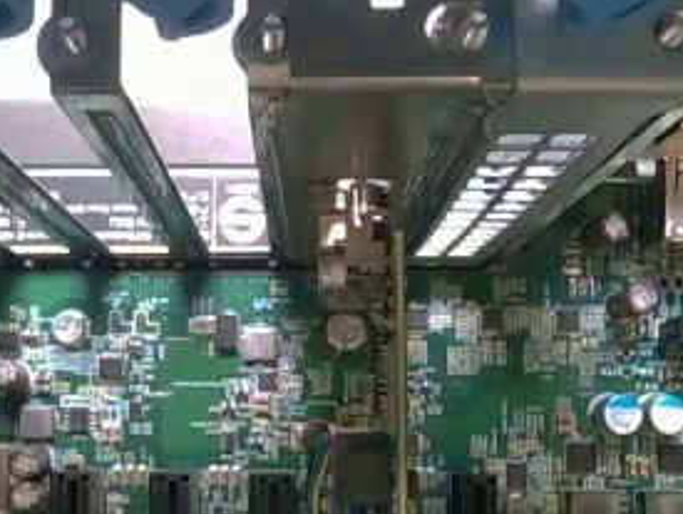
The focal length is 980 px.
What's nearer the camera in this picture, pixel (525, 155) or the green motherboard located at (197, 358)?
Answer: pixel (525, 155)
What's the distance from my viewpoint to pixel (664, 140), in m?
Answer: about 0.188 metres
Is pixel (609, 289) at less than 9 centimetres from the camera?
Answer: no
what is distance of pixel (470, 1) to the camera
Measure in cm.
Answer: about 10.2 centimetres
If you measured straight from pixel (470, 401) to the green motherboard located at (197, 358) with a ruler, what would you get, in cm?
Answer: about 5.9 centimetres
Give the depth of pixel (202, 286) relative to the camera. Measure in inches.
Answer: about 8.2 inches
